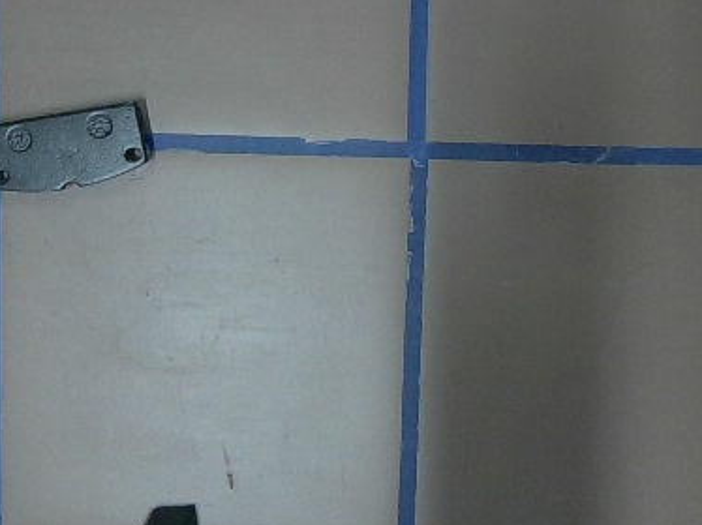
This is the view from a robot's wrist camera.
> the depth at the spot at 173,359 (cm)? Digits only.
50.8
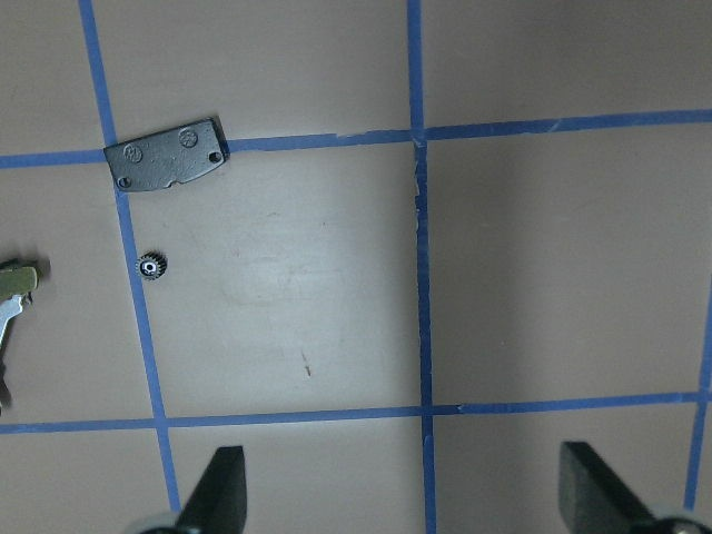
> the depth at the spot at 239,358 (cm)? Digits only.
45.1
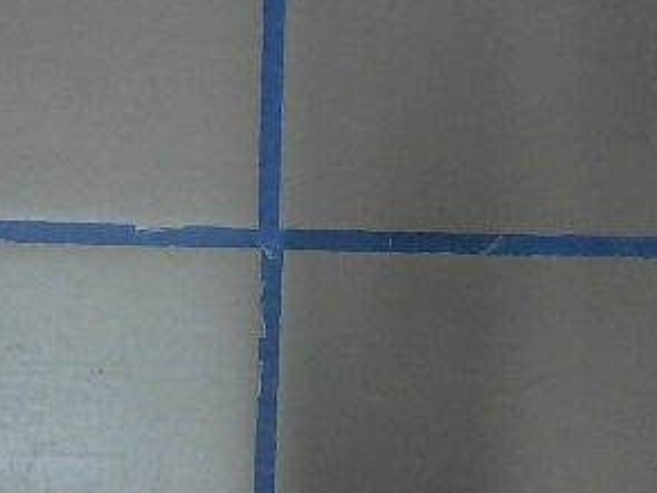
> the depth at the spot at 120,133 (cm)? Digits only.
48.0
